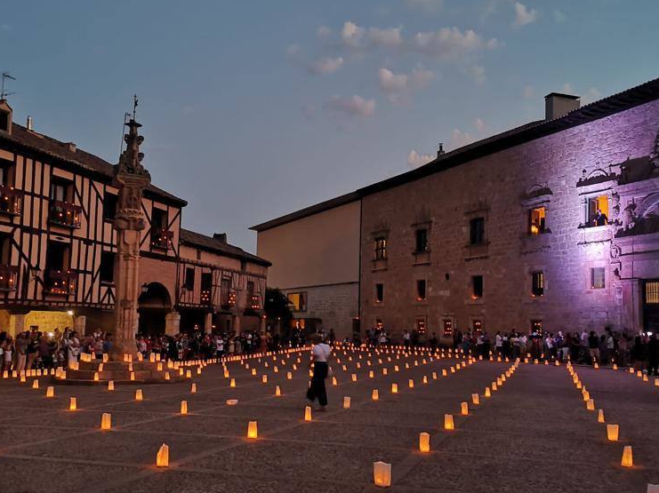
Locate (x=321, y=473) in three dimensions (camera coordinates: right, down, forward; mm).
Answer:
(-94, 2648, 7242)

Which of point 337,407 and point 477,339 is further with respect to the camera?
point 477,339

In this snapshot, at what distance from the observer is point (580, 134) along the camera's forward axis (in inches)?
1299

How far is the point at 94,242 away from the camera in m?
30.0

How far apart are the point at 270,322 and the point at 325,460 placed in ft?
164

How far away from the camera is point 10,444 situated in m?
8.64

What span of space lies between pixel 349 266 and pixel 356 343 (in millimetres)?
7251

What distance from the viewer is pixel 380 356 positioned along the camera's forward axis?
35229 millimetres

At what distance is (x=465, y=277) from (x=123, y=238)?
25992 millimetres

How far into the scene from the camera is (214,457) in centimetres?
797

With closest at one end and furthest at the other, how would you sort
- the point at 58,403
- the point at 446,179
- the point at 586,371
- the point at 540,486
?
1. the point at 540,486
2. the point at 58,403
3. the point at 586,371
4. the point at 446,179

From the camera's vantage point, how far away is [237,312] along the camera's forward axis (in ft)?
147

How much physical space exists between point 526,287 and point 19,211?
26.3 m

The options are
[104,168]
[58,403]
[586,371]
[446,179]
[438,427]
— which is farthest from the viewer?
[446,179]

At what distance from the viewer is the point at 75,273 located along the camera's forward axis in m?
28.3

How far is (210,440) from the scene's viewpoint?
364 inches

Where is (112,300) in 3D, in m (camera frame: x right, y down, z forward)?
(-10.77, 2.70, 30.94)

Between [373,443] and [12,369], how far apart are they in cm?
1699

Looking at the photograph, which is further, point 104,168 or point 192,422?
point 104,168

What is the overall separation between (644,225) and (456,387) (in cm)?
1610

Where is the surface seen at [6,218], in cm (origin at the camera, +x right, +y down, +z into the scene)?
(-1285, -109, 2488)

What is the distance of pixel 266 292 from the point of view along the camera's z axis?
2121 inches

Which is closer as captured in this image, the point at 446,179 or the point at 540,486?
the point at 540,486
